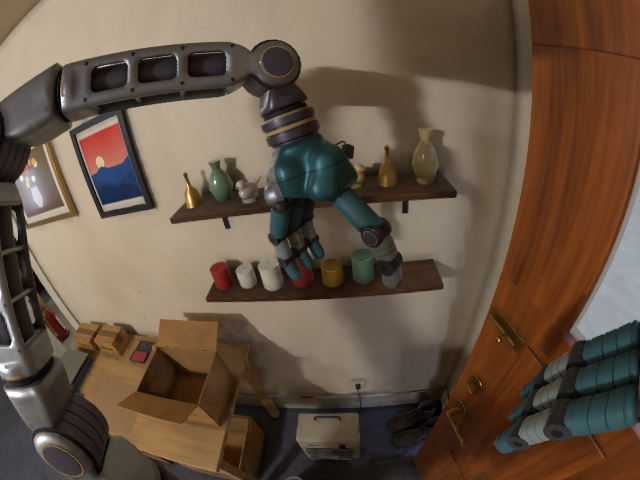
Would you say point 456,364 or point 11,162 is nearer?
point 11,162

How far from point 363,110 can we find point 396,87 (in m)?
0.111

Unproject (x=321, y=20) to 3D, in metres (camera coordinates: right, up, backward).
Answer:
(0.004, 0.554, -0.572)

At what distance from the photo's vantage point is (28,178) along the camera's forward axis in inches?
32.23

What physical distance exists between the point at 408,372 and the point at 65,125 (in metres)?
1.632

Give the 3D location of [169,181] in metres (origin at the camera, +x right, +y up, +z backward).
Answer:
(-0.498, 0.194, -0.841)

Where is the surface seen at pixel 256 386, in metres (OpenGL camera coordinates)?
(-0.338, -0.780, -1.356)

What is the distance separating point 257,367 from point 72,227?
118.4 centimetres

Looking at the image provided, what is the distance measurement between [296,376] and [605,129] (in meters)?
1.581

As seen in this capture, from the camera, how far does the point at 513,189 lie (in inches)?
29.37

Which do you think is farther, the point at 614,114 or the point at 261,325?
the point at 261,325

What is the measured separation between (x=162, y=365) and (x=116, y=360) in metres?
0.468

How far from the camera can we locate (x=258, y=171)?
81.4 cm

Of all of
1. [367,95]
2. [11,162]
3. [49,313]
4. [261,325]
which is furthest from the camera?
[49,313]

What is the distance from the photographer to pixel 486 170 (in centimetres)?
76.0

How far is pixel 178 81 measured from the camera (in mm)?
286

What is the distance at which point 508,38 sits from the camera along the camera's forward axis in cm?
53.1

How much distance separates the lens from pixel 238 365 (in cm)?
115.0

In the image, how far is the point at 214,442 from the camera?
0.837 m

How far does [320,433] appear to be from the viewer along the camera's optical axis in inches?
44.81

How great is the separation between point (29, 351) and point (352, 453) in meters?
1.470

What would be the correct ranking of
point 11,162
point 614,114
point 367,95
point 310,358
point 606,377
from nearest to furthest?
point 606,377 < point 614,114 < point 11,162 < point 367,95 < point 310,358

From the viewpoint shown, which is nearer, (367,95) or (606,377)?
(606,377)
